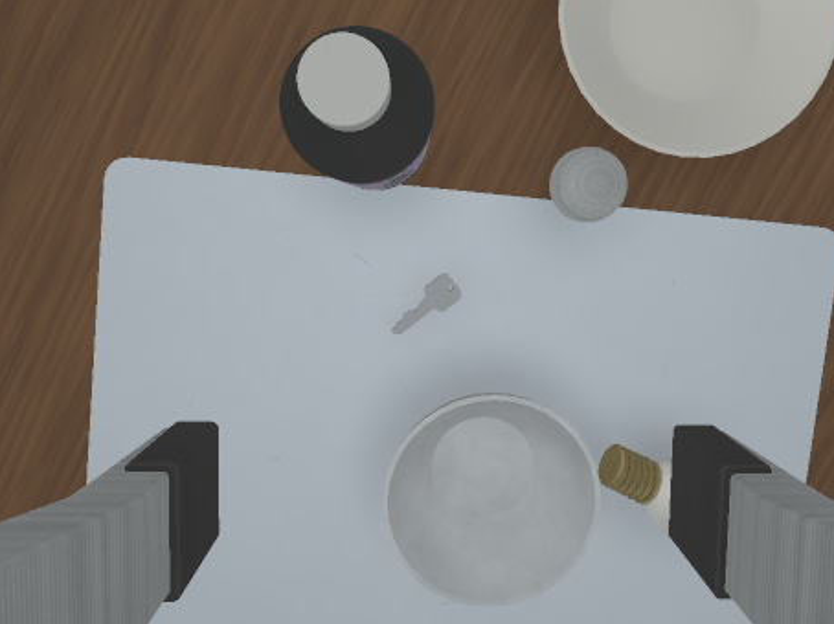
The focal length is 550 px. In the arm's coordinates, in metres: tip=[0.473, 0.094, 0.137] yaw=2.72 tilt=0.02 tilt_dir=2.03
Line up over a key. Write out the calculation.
Key: at (432, 301)
Where the gripper would land: (425, 301)
Error right in the picture ≈ 0.004 m
Error up in the picture ≈ 0.001 m
Picture right, in the arm's axes = (cos(yaw), sin(yaw)) = (cos(2.72), sin(2.72)) = (-0.912, 0.409)
Picture up, in the arm's axes = (-sin(yaw), cos(yaw)) = (-0.409, -0.912)
Move = error right × picture right + error up × picture up = 0.004 × (-0.912, 0.409) + 0.001 × (-0.409, -0.912) = (-0.004, 0.001) m
Target = tip + move = (0.473, 0.094) + (-0.004, 0.001) = (0.469, 0.095) m
Length of the move = √((-0.004)² + 0.001²) = 0.004 m
Already lined up (within 0.02 m)? 0.004 < 0.02, so yes
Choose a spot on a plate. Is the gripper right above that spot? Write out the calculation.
Plate: at (700, 8)
Where the gripper would land: (425, 301)
Error right in the picture ≈ 0.160 m
Error up in the picture ≈ 0.178 m
Picture right, in the arm's axes = (cos(yaw), sin(yaw)) = (cos(2.72), sin(2.72)) = (-0.912, 0.409)
Picture up, in the arm's axes = (-sin(yaw), cos(yaw)) = (-0.409, -0.912)
Move = error right × picture right + error up × picture up = 0.160 × (-0.912, 0.409) + 0.178 × (-0.409, -0.912) = (-0.219, -0.097) m
Target = tip + move = (0.473, 0.094) + (-0.219, -0.097) = (0.254, -0.003) m
Length of the move = √((-0.219)² + (-0.097)²) = 0.240 m
Lined up (within 0.02 m)? 0.240 ≥ 0.02, so no
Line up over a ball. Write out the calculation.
Ball: at (588, 184)
Where the gripper would land: (425, 301)
Error right in the picture ≈ 0.084 m
Error up in the picture ≈ 0.071 m
Picture right, in the arm's axes = (cos(yaw), sin(yaw)) = (cos(2.72), sin(2.72)) = (-0.912, 0.409)
Picture up, in the arm's axes = (-sin(yaw), cos(yaw)) = (-0.409, -0.912)
Move = error right × picture right + error up × picture up = 0.084 × (-0.912, 0.409) + 0.071 × (-0.409, -0.912) = (-0.106, -0.030) m
Target = tip + move = (0.473, 0.094) + (-0.106, -0.030) = (0.367, 0.064) m
Length of the move = √((-0.106)² + (-0.030)²) = 0.110 m
Already lined up (within 0.02 m)? 0.110 ≥ 0.02, so no
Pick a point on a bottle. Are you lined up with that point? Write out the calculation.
Bottle: at (351, 101)
Where the gripper would land: (425, 301)
Error right in the picture ≈ -0.029 m
Error up in the picture ≈ 0.091 m
Picture right, in the arm's axes = (cos(yaw), sin(yaw)) = (cos(2.72), sin(2.72)) = (-0.912, 0.409)
Picture up, in the arm's axes = (-sin(yaw), cos(yaw)) = (-0.409, -0.912)
Move = error right × picture right + error up × picture up = -0.029 × (-0.912, 0.409) + 0.091 × (-0.409, -0.912) = (-0.011, -0.095) m
Target = tip + move = (0.473, 0.094) + (-0.011, -0.095) = (0.462, -0.001) m
Length of the move = √((-0.011)² + (-0.095)²) = 0.096 m
Lined up (within 0.02 m)? 0.096 ≥ 0.02, so no
